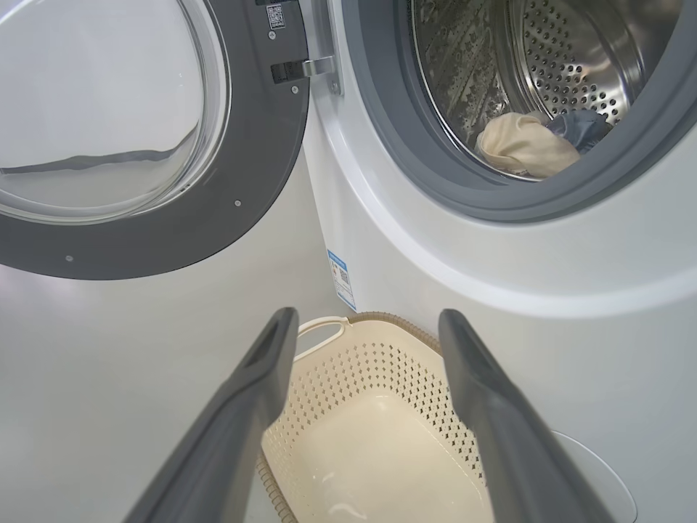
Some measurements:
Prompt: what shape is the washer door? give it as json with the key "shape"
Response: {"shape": "round"}

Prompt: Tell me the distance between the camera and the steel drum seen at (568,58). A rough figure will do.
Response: Relative to the camera, the steel drum seen at (568,58) sits at a depth of 59 cm.

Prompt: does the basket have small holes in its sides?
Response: yes, it does

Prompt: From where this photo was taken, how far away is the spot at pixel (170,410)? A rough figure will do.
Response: In this image, the depth of the spot at pixel (170,410) is roughly 56 cm.

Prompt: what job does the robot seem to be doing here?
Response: it seems to be moving laundry between the washing machine and a basket.

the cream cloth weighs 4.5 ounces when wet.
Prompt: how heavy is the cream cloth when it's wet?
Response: it weighs 4.5 ounces when wet.

